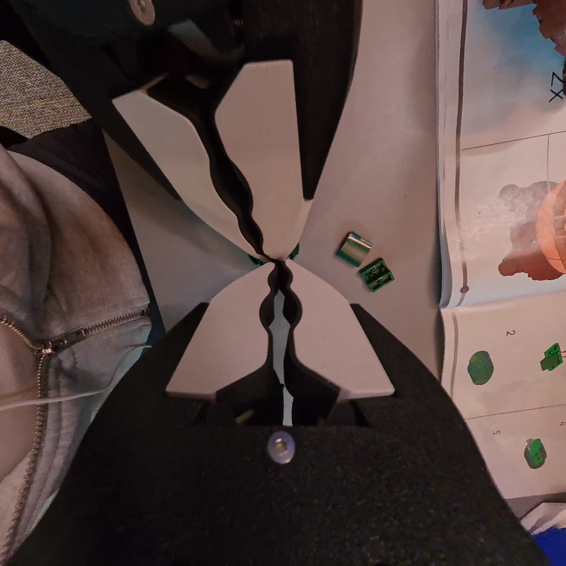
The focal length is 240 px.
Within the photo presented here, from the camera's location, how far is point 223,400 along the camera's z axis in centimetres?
6.3

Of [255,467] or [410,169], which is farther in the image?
[410,169]

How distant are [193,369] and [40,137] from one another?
34.9 centimetres

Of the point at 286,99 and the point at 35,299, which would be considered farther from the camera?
the point at 35,299

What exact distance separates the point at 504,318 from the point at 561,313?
0.035m

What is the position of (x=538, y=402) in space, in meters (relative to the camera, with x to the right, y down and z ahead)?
(0.192, 0.089, 0.178)

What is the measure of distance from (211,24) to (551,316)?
0.228 m

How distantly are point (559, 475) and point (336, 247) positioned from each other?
27.6 cm

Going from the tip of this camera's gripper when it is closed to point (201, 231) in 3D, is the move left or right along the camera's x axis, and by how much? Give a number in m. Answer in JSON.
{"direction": "left", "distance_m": 0.049}

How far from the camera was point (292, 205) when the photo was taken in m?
0.092

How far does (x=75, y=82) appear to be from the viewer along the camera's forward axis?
0.245 ft

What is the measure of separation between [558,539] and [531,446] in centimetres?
9.4

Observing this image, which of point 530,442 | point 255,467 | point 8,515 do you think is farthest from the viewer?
point 530,442

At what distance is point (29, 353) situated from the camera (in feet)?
0.447

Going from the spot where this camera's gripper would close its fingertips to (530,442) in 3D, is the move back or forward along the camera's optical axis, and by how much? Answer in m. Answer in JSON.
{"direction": "forward", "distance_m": 0.047}

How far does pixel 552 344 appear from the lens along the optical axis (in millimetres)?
160

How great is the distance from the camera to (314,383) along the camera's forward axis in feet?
0.219

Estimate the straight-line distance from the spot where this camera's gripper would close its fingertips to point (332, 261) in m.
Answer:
0.034

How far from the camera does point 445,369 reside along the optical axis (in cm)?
16.9

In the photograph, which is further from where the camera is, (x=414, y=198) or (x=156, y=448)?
(x=414, y=198)

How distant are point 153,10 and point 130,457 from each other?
0.098 metres

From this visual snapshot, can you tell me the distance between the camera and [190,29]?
72mm

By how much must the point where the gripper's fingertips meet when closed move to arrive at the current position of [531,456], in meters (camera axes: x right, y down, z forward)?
(0.204, 0.152, 0.051)

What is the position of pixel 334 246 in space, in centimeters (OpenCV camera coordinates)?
(3.2, -2.3, 14.8)

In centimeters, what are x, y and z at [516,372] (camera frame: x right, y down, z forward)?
(16.7, 6.4, 17.0)

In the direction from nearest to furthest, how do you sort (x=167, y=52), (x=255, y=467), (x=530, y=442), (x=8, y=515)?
(x=255, y=467) < (x=167, y=52) < (x=8, y=515) < (x=530, y=442)

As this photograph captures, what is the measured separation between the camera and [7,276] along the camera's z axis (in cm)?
12.4
